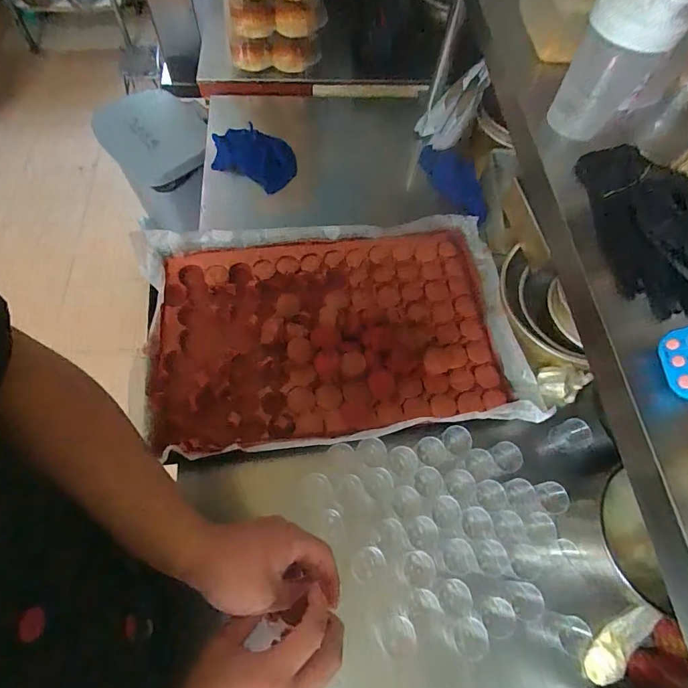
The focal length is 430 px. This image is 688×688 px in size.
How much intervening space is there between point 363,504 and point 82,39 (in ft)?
8.437

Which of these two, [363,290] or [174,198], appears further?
[174,198]

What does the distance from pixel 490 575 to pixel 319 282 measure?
1.739ft

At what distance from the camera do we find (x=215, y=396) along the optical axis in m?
0.681

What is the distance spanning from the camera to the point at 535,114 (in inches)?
24.17

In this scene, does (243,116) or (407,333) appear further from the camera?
(243,116)

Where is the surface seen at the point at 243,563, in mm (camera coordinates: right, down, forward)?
(-84, 184, 362)

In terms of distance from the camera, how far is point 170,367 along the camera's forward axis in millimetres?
693

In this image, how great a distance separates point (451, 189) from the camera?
1.049 metres

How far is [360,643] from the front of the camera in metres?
0.572

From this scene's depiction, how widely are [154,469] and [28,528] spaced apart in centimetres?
10.3

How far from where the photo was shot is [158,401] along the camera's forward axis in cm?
66.1

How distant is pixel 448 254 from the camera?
32.32 inches

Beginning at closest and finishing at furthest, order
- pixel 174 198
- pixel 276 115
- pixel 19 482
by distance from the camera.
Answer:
pixel 19 482 < pixel 276 115 < pixel 174 198

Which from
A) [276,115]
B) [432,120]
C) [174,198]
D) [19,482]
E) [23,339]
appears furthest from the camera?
[174,198]

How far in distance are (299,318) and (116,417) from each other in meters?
0.393

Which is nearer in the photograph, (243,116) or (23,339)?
(23,339)

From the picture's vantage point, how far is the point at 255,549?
14.35 inches

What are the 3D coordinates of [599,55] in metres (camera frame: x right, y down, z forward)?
(0.283, -0.320, 0.476)

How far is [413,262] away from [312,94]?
0.557 meters

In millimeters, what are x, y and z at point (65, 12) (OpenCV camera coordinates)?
(-1296, -1546, 1940)

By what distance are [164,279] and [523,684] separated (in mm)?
822

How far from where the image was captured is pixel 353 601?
59.5 centimetres
